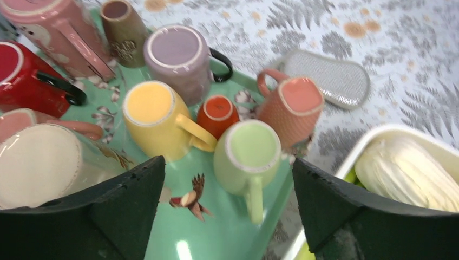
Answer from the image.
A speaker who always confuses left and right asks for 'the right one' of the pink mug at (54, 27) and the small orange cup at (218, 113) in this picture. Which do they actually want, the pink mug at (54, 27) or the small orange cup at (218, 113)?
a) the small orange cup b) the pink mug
b
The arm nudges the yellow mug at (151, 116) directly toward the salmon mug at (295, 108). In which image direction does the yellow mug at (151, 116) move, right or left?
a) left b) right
b
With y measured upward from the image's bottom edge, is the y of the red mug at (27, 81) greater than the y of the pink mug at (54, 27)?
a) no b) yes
a
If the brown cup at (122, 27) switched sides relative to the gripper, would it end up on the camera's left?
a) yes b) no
b
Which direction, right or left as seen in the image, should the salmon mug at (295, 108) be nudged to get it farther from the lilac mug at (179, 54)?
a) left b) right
b
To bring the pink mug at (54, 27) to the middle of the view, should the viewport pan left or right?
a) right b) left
b
